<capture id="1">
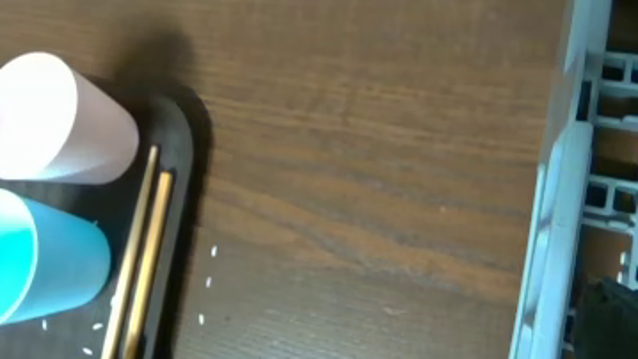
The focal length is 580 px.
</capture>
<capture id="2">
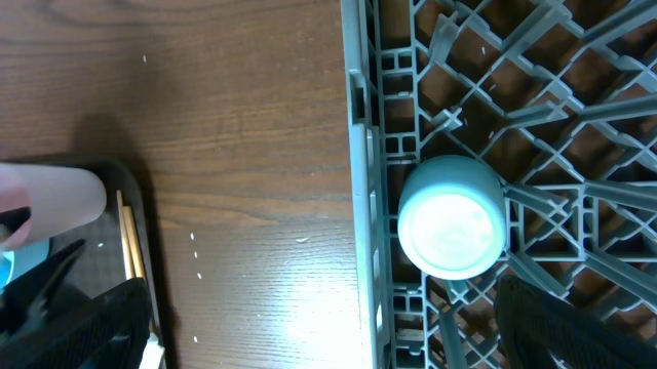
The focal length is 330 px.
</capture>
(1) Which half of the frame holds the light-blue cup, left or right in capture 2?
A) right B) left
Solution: A
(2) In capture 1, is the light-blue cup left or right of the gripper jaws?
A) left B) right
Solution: A
